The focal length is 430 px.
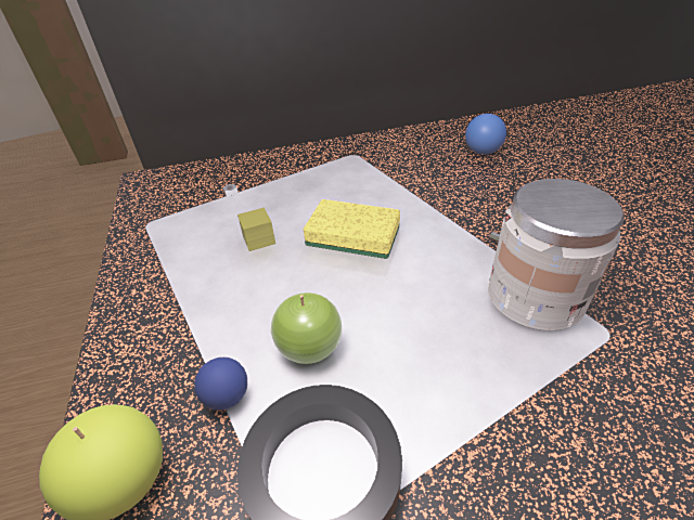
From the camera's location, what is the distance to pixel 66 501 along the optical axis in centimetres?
24.2

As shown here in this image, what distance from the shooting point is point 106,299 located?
43.4cm

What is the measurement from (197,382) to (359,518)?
0.15 meters

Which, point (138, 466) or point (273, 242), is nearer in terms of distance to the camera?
point (138, 466)

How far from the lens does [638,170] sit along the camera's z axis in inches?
22.75

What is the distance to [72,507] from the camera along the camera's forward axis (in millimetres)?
243

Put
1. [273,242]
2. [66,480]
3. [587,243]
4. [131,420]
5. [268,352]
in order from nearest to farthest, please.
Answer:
1. [66,480]
2. [131,420]
3. [587,243]
4. [268,352]
5. [273,242]

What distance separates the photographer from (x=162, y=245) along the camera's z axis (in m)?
0.50

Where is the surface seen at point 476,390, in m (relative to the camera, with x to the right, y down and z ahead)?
(0.103, 0.104, 0.337)

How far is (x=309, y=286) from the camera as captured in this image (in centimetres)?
43.5

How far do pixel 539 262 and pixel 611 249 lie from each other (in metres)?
0.05

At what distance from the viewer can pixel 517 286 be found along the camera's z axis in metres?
0.36

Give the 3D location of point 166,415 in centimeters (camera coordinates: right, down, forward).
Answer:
(-14.1, 12.2, 33.3)

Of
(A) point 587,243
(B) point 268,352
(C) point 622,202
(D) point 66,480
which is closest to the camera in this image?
(D) point 66,480

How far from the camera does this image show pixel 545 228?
12.48 inches

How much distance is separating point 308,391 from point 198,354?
119 mm

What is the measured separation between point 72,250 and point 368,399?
6.116ft

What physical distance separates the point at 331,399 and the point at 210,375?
0.09m

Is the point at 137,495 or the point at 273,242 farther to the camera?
the point at 273,242

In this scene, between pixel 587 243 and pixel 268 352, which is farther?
pixel 268 352

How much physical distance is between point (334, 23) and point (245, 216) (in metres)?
0.48

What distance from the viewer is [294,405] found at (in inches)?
12.11

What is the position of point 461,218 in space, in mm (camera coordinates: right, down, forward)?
(138, -50, 513)
